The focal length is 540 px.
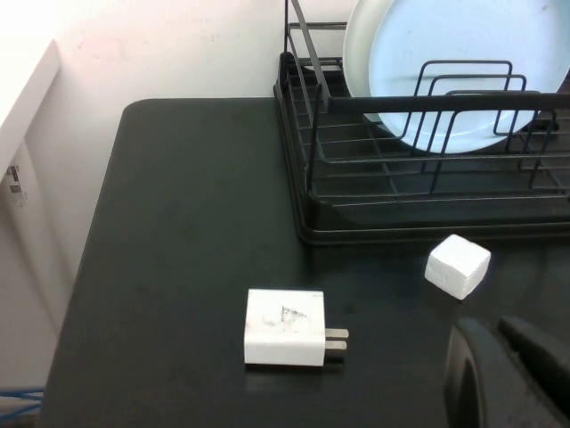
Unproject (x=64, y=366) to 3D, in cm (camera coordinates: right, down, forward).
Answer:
(-15.0, 10.0, 37.3)

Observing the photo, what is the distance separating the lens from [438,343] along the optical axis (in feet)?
1.275

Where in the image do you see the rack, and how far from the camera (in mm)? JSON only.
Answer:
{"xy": [401, 224], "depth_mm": 469}

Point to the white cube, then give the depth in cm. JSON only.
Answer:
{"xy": [456, 264], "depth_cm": 41.7}

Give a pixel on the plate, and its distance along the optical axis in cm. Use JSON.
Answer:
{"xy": [445, 53], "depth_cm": 54.3}

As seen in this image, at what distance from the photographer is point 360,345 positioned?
1.272 feet

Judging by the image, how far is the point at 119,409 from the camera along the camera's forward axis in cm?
34.8

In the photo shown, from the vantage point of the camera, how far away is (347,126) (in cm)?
60.2

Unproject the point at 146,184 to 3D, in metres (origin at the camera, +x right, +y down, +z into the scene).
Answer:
(-0.138, -0.038, 0.550)

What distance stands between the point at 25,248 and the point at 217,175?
1.364ft

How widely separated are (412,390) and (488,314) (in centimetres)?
9.6

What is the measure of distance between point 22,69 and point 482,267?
574 millimetres

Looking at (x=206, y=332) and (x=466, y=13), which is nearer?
(x=206, y=332)

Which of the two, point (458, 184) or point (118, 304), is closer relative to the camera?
point (118, 304)

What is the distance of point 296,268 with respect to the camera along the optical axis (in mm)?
450

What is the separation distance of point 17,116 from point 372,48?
40.2cm

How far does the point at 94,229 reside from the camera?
494 millimetres

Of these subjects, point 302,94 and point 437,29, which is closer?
point 437,29

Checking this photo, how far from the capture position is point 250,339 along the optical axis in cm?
35.8

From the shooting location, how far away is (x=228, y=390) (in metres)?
0.359
